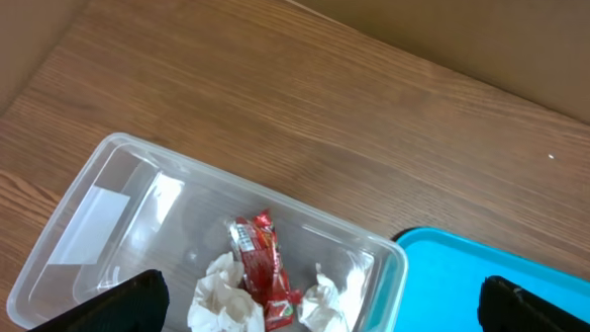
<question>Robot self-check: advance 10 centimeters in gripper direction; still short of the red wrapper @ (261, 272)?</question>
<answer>Yes.</answer>
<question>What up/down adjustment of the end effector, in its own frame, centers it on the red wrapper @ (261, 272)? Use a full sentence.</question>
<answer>The up/down move of the end effector in its own frame that lines it up with the red wrapper @ (261, 272) is 18.2 centimeters down.</answer>
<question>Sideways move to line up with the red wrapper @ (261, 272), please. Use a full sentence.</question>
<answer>The side-to-side move that centers the gripper on the red wrapper @ (261, 272) is 6.8 centimeters to the left.</answer>
